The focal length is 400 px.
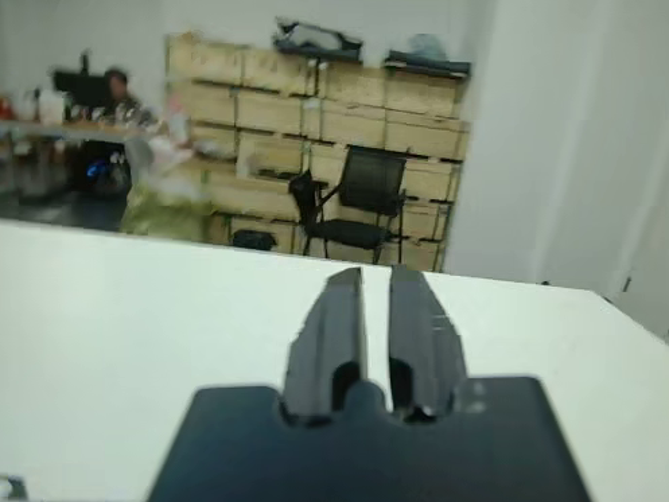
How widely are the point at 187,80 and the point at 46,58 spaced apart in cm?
174.7

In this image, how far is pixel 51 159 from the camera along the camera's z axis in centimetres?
375.6

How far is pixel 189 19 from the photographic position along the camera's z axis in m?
2.96

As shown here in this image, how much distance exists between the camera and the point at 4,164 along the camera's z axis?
3708 millimetres

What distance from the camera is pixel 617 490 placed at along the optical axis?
0.26 meters

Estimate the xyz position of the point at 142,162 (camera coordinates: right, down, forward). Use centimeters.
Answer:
(-109.9, -50.2, 249.7)

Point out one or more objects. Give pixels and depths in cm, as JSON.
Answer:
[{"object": "person", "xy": [117, 86], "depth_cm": 363.4}, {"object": "chair", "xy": [361, 205], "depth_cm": 252.8}]

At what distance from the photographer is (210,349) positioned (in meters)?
0.41

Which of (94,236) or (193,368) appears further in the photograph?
(94,236)

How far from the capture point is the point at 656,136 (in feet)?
7.43

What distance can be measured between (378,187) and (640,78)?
1621 mm

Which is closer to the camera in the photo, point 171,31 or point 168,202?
point 168,202

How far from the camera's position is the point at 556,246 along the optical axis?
2521 mm

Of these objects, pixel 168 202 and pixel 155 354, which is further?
pixel 168 202

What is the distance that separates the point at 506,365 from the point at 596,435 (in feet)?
0.38

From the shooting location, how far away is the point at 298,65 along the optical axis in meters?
2.80

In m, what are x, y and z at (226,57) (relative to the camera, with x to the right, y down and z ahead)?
(-0.691, -1.255, 2.841)

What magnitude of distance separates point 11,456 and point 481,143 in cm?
257.4
